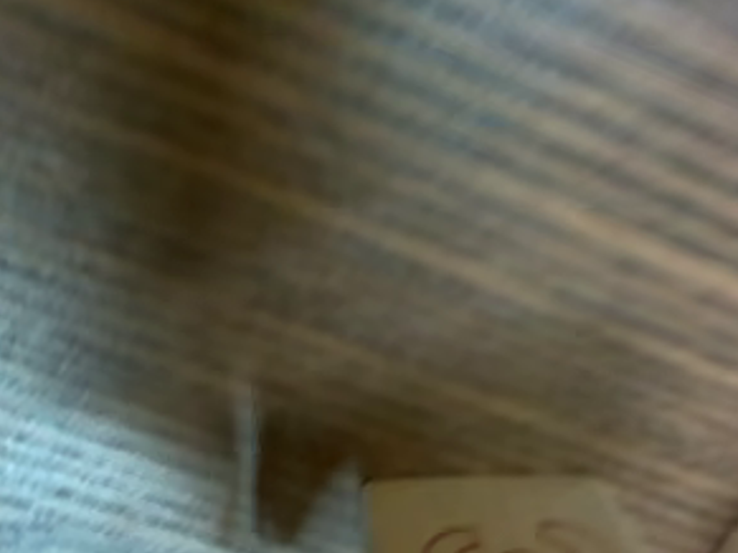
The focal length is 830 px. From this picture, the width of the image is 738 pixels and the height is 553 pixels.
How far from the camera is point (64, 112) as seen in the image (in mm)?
80

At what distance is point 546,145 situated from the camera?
0.089 meters

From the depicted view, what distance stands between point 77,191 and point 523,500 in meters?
0.063

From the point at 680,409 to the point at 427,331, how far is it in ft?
0.109

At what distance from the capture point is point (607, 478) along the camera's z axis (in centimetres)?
10.7

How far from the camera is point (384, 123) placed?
86 mm

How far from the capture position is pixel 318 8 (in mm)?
81

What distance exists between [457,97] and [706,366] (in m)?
0.045

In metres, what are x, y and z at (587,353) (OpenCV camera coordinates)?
(0.025, 0.009, 0.099)

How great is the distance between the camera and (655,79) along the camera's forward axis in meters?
0.088

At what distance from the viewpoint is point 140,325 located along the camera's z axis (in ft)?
0.295

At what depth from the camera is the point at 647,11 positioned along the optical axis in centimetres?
8.6

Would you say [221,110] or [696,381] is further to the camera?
[696,381]

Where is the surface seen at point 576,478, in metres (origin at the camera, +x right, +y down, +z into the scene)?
(0.025, 0.025, 0.105)

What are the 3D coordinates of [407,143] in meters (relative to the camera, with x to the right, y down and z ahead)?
(0.003, -0.013, 0.087)

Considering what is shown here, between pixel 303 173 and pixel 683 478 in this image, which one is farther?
pixel 683 478

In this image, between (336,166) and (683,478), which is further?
(683,478)

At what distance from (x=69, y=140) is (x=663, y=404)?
75 millimetres

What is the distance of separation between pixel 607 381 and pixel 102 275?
0.060 metres

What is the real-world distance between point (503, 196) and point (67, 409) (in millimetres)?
55

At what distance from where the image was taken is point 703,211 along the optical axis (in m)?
0.095
